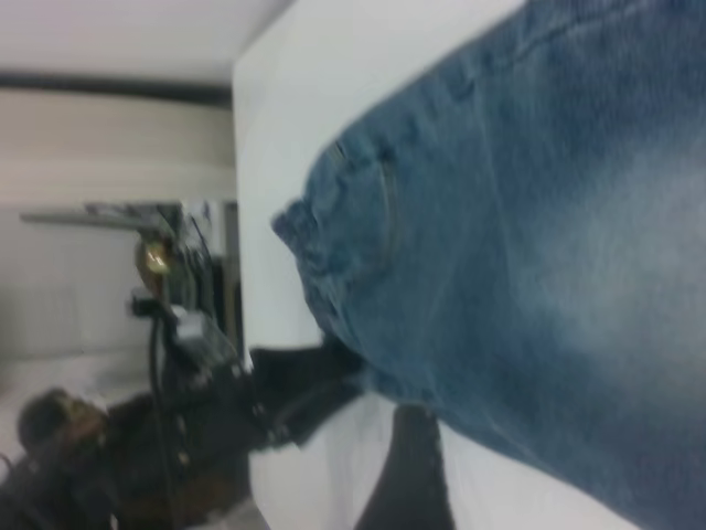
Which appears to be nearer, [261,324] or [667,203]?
[667,203]

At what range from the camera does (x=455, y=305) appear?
37.6 centimetres

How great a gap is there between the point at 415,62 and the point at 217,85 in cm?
58.7

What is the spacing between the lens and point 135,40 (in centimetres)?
72.9

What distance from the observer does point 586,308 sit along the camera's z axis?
284 mm

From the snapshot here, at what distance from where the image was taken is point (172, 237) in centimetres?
250.7

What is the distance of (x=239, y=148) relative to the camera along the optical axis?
88.6cm

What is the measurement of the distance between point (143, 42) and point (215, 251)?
1.080 metres

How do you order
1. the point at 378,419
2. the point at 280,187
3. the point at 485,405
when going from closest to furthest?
the point at 485,405, the point at 378,419, the point at 280,187

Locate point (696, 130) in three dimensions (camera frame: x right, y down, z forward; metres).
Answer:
(0.118, -0.047, 0.229)

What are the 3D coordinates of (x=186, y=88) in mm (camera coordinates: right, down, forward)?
(-226, -257, 955)

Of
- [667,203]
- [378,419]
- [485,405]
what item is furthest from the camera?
[378,419]

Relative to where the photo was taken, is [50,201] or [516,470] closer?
[516,470]

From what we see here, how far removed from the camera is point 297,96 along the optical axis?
2.096 feet

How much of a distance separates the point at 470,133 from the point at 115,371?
3.137 m

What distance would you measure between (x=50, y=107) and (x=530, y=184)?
2.510 feet

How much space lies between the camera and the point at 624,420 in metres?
0.270

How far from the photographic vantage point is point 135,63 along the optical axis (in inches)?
32.19

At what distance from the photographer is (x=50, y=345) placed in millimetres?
3088

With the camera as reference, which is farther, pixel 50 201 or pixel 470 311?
pixel 50 201

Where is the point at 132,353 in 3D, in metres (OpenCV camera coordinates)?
(-1.021, 0.397, 3.221)

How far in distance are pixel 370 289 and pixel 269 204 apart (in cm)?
34.1

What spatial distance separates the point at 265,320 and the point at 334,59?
1.286 ft
